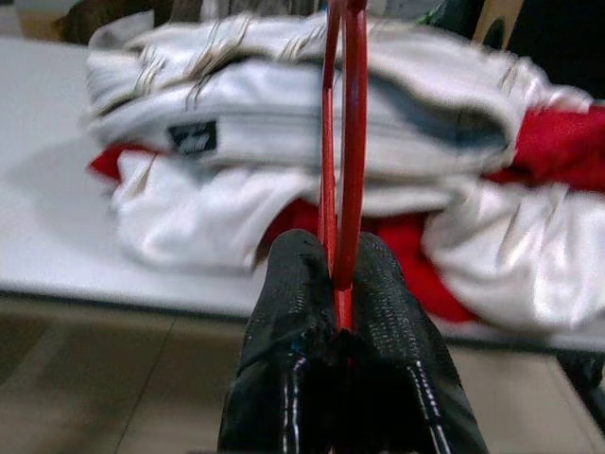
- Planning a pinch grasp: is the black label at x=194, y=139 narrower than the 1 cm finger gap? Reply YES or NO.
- NO
